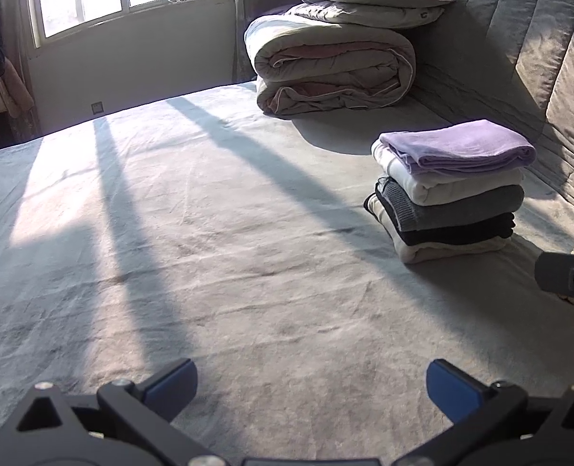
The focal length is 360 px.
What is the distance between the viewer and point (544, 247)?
48.7cm

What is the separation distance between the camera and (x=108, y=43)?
200.3 centimetres

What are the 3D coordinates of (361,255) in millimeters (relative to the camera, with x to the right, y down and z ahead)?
(108, 32, 513)

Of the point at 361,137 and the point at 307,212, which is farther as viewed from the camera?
the point at 361,137

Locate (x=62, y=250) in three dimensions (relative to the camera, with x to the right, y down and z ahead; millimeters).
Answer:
(-433, 20, 592)

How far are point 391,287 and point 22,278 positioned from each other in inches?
25.38

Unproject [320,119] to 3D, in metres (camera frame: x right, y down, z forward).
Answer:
(0.092, -0.328, 0.991)

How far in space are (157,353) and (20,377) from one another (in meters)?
0.223

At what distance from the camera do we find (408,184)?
43.8 cm

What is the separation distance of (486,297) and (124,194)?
2.380 feet

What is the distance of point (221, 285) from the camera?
0.484m

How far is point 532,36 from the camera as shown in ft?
2.080

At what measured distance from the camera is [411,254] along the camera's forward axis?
0.478 metres

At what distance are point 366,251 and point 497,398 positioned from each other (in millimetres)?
446

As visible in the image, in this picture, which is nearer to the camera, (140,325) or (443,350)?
(443,350)

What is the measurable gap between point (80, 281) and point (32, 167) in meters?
0.833

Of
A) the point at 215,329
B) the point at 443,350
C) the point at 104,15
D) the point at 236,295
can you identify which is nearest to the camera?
the point at 443,350

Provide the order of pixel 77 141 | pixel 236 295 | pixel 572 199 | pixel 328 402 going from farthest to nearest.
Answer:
1. pixel 77 141
2. pixel 572 199
3. pixel 236 295
4. pixel 328 402

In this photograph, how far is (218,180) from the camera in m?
0.735

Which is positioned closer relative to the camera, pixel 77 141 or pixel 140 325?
pixel 140 325

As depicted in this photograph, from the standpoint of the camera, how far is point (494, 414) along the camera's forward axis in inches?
2.66

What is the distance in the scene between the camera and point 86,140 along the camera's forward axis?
1133 mm

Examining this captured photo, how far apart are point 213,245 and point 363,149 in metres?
0.437
